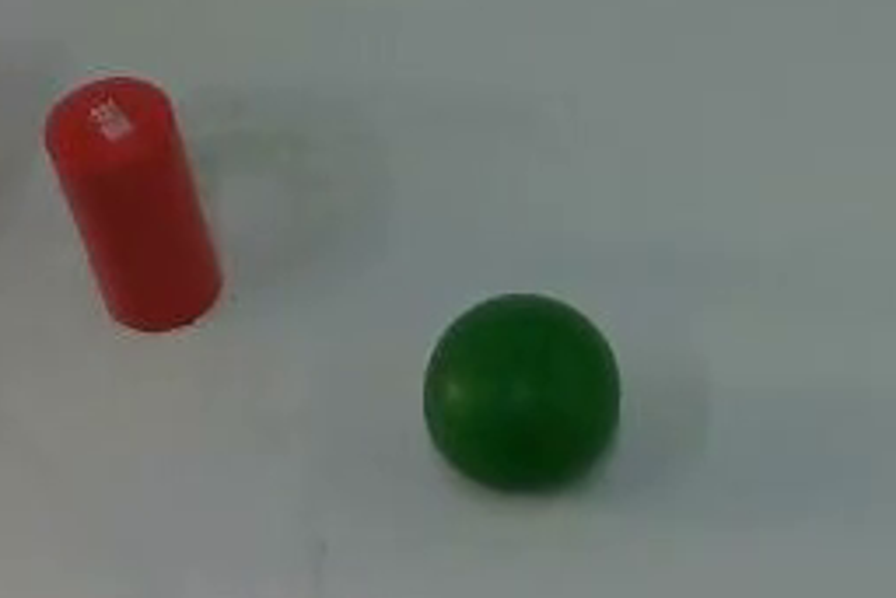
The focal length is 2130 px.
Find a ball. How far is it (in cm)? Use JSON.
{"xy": [526, 389], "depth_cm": 45.4}
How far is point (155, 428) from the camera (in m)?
0.495
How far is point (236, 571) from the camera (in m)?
0.468
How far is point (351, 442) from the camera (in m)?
0.490
